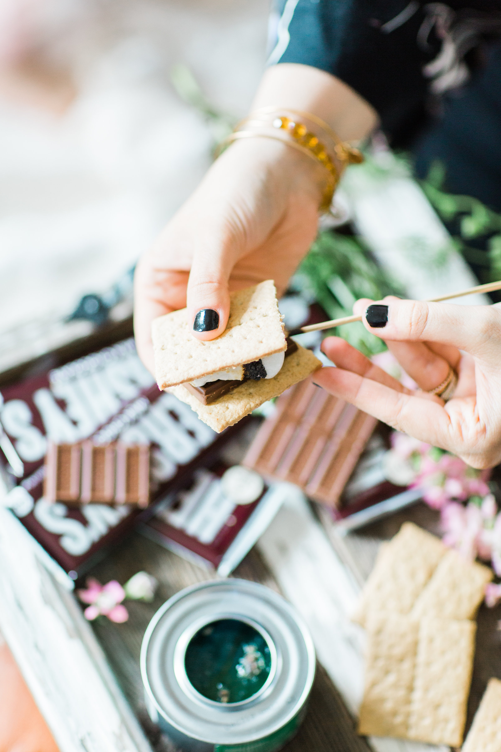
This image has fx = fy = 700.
I'd like to know the width of the chocolate bar segment at column 311, row 441. (in cm)
7.0 cm.

I'm curious how long the gold bangle bracelet at column 299, row 142 is. (in cm)
6.6 cm.

Compute the depth of the gold bangle bracelet at column 299, row 142 in camera coordinates. (in cm)
37.6 cm.

The square graham cracker at column 249, row 392 — how long is it, in cm?
6.0 cm.

Could a parallel gripper set to 20 cm close around the metal jar lid at column 244, row 711?
Yep.

